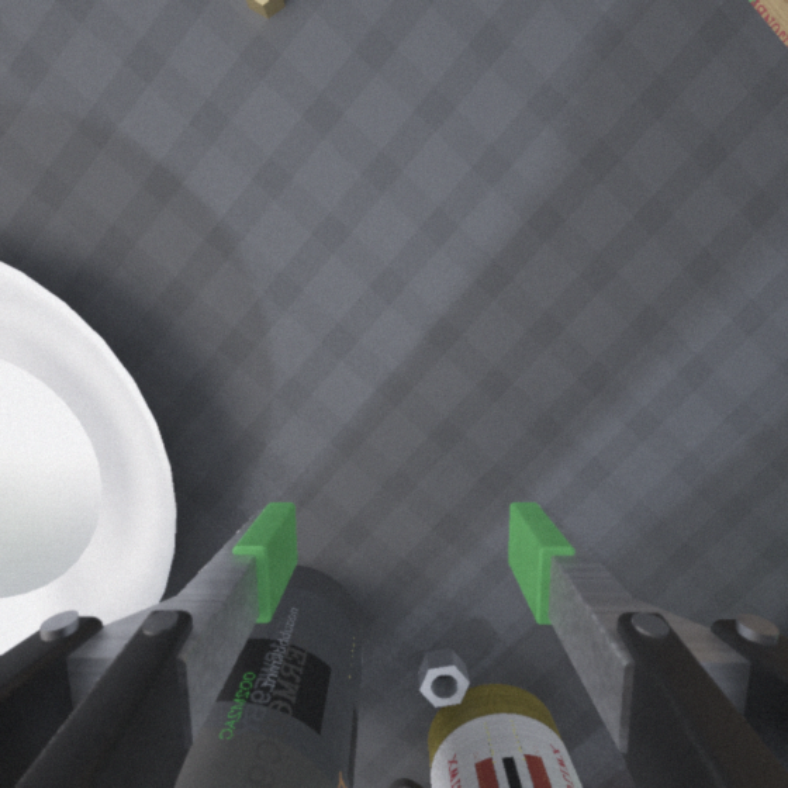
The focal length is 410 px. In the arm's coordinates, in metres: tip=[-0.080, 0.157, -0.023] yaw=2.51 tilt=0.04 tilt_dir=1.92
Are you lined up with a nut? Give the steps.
Nut: pixel (443, 685)
Where the gripper would land: (397, 456)
Offset right in the image ≈ 0.021 m
Offset up in the image ≈ -0.108 m
Image right, in the arm's axes = (cos(yaw), sin(yaw)) = (cos(2.51), sin(2.51)) = (-0.807, 0.590)
Image up, in the arm's axes = (-sin(yaw), cos(yaw)) = (-0.590, -0.807)
Move = offset right × image right + offset up × image up = 0.021 × (-0.807, 0.590) + (-0.108) × (-0.590, -0.807) = (0.047, 0.100) m
Target = tip + move = (-0.080, 0.157) + (0.047, 0.100) = (-0.033, 0.257) m
Distance to move = √(0.047² + 0.100²) = 0.110 m
Lined up (within 0.02 m)? 0.110 ≥ 0.02, so no
